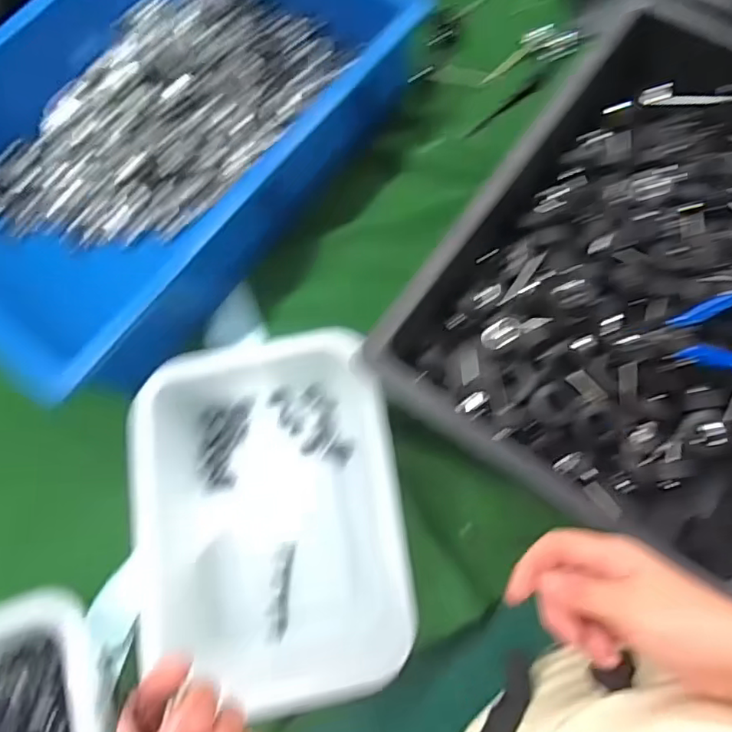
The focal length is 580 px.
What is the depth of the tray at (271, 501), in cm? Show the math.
Edges: (271, 337), (271, 719)
Real size ≈ 30.2 cm
Size in the image = 719 - 337 = 382 px
Depth = focal length * real size / size in the image = 580 * 30.2 / 382 = 45.9 cm
